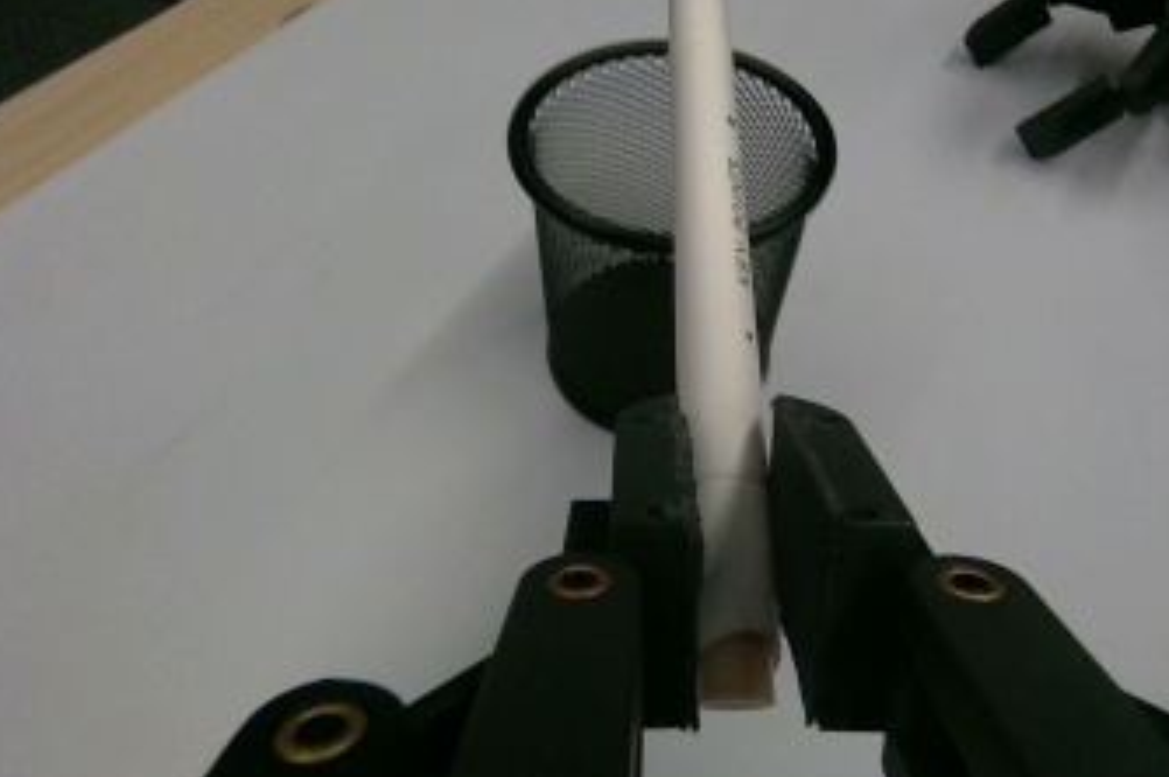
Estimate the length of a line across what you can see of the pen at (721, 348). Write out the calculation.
True span ≈ 1.4 cm
Edges: (677, 352), (757, 346)
Apparent span = √((757 − 677)² + (352 − 346)²) = 80 px
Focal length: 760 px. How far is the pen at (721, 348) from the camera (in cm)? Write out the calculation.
Depth = focal length × true span ÷ apparent span = 760 × 1.4 ÷ 80 = 13.3 cm
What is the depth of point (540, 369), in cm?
28.7
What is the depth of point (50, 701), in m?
0.217
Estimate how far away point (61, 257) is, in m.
0.310
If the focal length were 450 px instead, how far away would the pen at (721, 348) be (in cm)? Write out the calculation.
Depth = focal length × true span ÷ apparent span = 450 × 1.4 ÷ 80 = 7.9 cm
